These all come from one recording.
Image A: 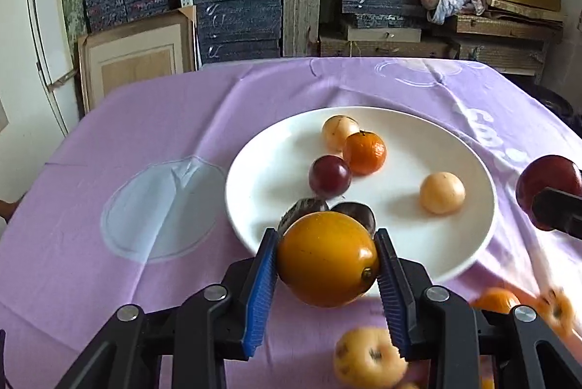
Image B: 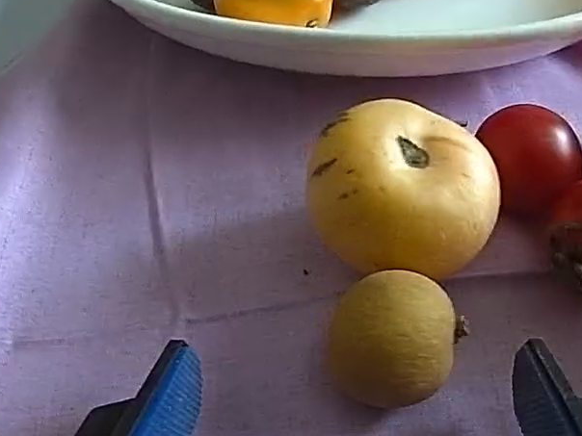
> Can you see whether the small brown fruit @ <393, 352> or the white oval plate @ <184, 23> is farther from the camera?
white oval plate
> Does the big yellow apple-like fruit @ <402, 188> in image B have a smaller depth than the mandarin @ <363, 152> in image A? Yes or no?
yes
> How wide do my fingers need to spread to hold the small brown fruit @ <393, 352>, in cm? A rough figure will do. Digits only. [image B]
3
